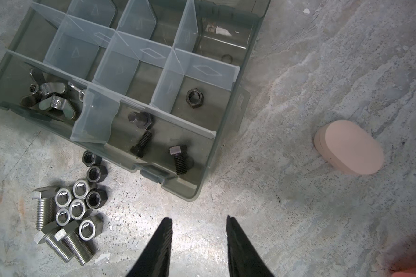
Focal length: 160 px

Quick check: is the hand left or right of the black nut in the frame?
right
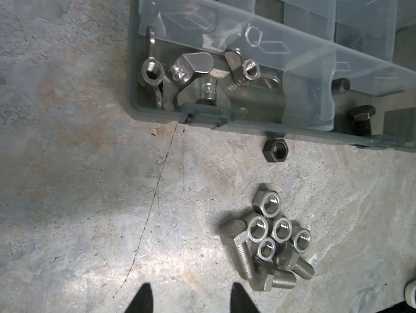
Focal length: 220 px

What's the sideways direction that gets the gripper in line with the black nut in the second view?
right
